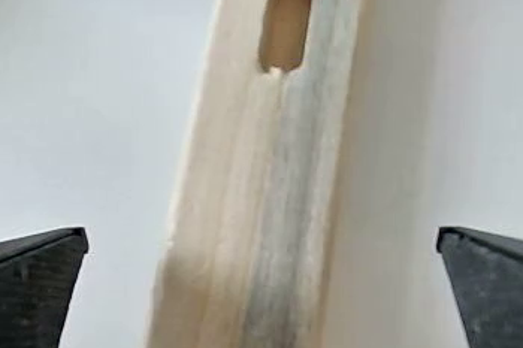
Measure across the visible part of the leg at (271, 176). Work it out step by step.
True size ≈ 3.7 cm
Edge pixels: (180, 165), (335, 184)
Size in the image = √((335 - 180)² + (184 - 165)²) = 156 px
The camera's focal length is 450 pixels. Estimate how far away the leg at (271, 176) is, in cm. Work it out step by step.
Distance from the camera = focal length × true size / size in the image = 450 × 3.7 / 156 = 10.7 cm
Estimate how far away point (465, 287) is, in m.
0.088
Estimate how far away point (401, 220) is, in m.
0.123
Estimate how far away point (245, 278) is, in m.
0.101
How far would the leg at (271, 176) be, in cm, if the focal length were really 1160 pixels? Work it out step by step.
Distance from the camera = focal length × true size / size in the image = 1160 × 3.7 / 156 = 27.5 cm
